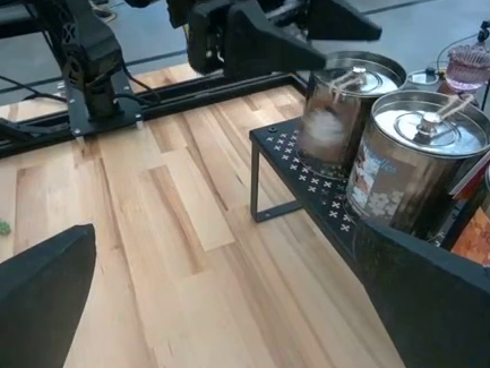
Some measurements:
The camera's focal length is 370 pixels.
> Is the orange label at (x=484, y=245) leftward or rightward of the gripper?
right
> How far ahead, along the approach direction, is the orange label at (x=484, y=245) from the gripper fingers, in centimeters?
8.1 cm
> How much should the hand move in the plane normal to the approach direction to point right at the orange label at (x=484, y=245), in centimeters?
15.2 cm right; 5.3 cm down
